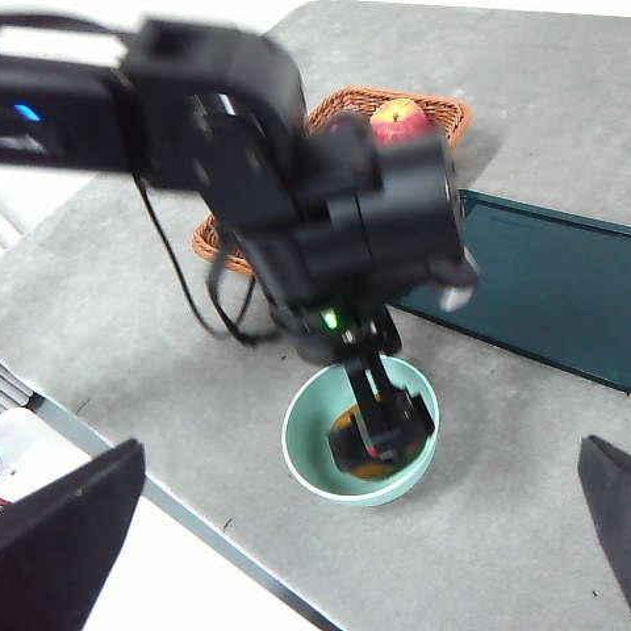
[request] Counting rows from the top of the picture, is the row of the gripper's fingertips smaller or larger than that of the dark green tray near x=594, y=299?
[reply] Larger.
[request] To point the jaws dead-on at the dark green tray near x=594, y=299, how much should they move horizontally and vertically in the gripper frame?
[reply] Right by 7.9 inches, then down by 4.0 inches.
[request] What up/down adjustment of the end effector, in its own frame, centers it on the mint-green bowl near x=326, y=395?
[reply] Down by 6.4 inches.
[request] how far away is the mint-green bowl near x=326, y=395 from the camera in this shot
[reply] 18.9 inches.
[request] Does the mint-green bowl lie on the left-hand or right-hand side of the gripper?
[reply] Left.
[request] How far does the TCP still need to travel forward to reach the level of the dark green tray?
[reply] 14.8 inches.
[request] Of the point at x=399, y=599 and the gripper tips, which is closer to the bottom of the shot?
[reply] The point at x=399, y=599.
